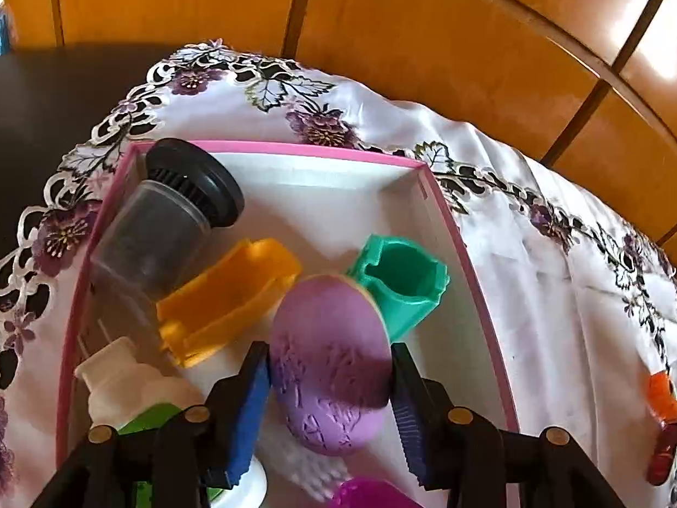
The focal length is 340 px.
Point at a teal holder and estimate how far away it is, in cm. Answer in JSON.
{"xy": [404, 278], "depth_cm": 13.6}
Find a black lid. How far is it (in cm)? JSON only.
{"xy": [179, 165], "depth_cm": 13.1}
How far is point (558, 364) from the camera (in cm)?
18.9
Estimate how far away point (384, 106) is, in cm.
30.1
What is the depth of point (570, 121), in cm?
33.2
